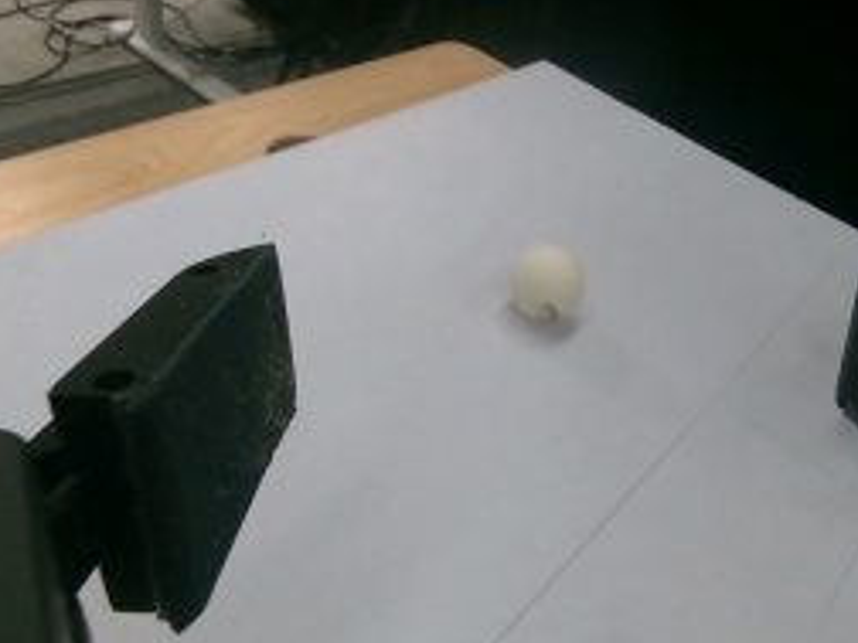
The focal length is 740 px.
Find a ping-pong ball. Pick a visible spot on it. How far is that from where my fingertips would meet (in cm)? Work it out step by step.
Where the fingertips would meet: pixel (552, 321), depth ≈ 10.8 cm
Ping-pong ball: pixel (549, 277), depth ≈ 37.1 cm
Forward = object depth - fingertip depth = 37.1 - 10.8 = 26.3 cm
Right of the fingertips ≈ 1.0 cm
Down from the fingertips ≈ -3.4 cm
Total distance = sqrt(forward^2 + right^2 + down^2) = sqrt(26.3^2 + 1.0^2 + (-3.4)^2) = 26.5 cm
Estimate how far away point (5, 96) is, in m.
1.67
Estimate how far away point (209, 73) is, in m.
1.88
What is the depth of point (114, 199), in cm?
43.4
